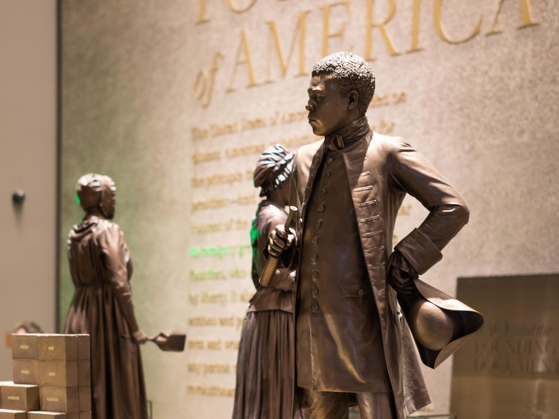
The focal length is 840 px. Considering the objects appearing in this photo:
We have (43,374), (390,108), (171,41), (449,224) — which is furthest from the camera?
(171,41)

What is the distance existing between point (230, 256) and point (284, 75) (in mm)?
1856

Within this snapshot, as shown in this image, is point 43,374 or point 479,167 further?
point 479,167

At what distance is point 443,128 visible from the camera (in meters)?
6.67

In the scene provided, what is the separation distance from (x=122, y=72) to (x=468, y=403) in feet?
18.2

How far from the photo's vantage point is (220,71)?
339 inches

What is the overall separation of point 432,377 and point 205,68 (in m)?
4.04

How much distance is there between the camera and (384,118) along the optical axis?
714 centimetres

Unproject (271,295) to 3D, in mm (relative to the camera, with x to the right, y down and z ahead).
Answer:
(-50, 538, 5227)

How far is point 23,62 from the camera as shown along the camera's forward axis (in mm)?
9703

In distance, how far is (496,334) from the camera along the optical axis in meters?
6.01

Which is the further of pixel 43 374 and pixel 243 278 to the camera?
pixel 243 278

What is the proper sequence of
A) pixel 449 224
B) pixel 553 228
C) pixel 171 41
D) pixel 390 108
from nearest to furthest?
pixel 449 224 → pixel 553 228 → pixel 390 108 → pixel 171 41

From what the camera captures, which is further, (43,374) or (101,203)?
(101,203)

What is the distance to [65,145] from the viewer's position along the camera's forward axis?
33.2 ft

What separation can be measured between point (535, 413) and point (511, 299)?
31.5 inches

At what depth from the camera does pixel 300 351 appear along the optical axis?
3.32 metres

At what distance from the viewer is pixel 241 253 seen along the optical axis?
8.25 m

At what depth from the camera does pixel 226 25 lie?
8.55 m

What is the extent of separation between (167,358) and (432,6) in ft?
15.1

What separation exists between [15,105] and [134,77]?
1403 millimetres

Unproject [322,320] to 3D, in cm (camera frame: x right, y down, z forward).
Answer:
(16, 43, 324)

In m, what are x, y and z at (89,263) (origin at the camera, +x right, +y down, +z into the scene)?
(-1.38, 0.39, 6.10)
